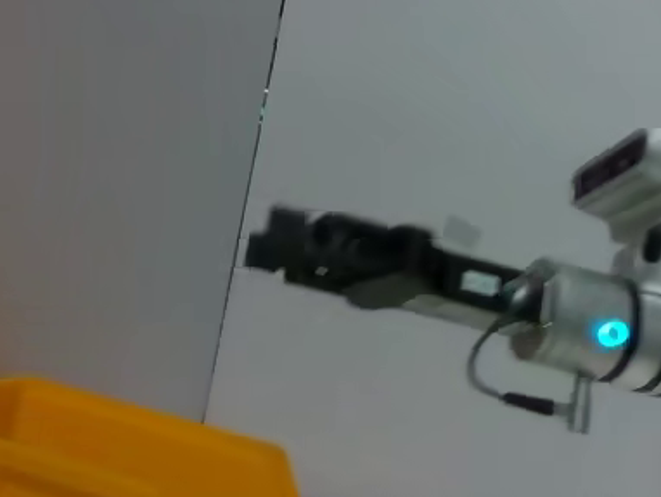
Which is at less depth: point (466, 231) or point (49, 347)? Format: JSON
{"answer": "point (49, 347)"}
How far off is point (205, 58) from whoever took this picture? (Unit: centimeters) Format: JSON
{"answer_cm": 82.6}
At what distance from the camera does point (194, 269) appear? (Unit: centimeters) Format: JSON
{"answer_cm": 87.9}
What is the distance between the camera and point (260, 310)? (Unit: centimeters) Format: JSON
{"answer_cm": 94.2}
